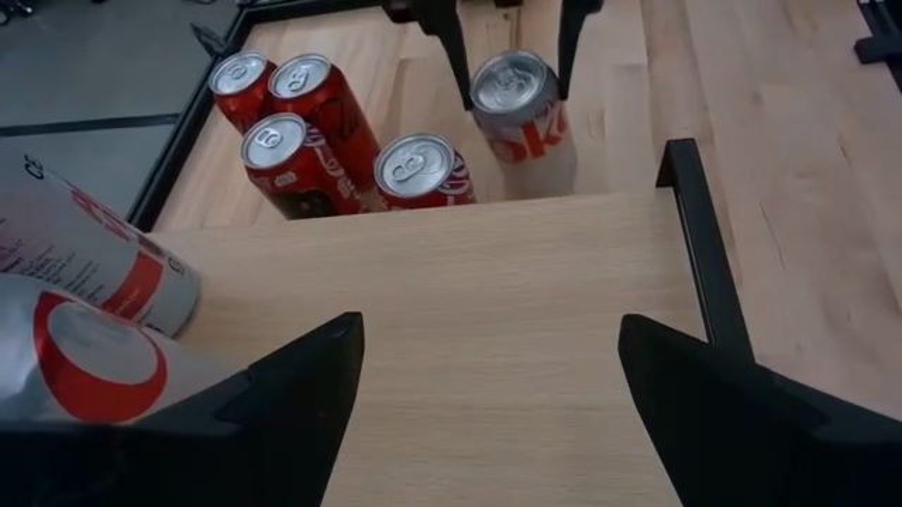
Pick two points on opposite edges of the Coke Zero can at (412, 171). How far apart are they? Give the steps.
Real size ≈ 6.0 cm
Opposite edges: (375, 175), (465, 166)
Size in pixels = sqrt((465 - 375)^2 + (175 - 166)^2) = 90 px
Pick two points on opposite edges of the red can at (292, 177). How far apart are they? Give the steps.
Real size ≈ 5.8 cm
Opposite edges: (265, 195), (332, 153)
Size in pixels = sqrt((332 - 265)^2 + (195 - 153)^2) = 79 px
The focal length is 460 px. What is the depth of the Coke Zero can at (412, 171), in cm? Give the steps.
Depth = focal length * real size / size in pixels = 460 * 6.0 / 90 = 30.7 cm
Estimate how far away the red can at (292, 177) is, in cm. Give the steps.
Depth = focal length * real size / size in pixels = 460 * 5.8 / 79 = 33.8 cm
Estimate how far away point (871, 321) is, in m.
0.308
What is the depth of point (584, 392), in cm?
18.7
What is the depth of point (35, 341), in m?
0.117
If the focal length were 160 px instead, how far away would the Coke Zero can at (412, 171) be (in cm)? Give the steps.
Depth = focal length * real size / size in pixels = 160 * 6.0 / 90 = 10.7 cm
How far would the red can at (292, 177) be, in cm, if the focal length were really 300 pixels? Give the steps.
Depth = focal length * real size / size in pixels = 300 * 5.8 / 79 = 22.0 cm
